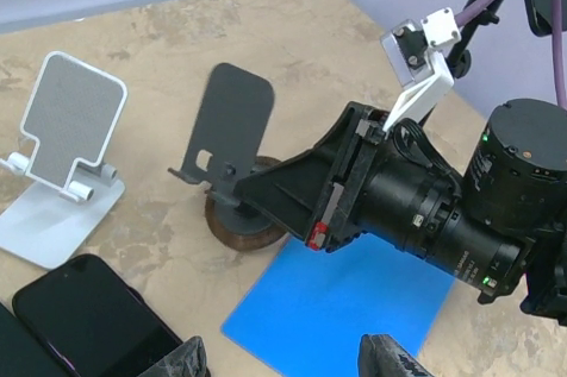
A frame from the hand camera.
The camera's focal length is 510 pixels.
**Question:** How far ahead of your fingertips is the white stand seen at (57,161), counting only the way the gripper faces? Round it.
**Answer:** In the gripper's forward direction, the gap from the tips to the white stand seen at (57,161) measures 23cm.

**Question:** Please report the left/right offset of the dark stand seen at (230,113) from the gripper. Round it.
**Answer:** The TCP must translate sideways to align with the dark stand seen at (230,113), by 6cm left.

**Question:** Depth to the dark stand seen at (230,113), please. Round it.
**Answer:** The camera is separated from the dark stand seen at (230,113) by 39cm.

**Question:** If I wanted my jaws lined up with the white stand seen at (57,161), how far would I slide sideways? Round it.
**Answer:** The lateral shift required before the jaws line up with the white stand seen at (57,161) is 19cm left.

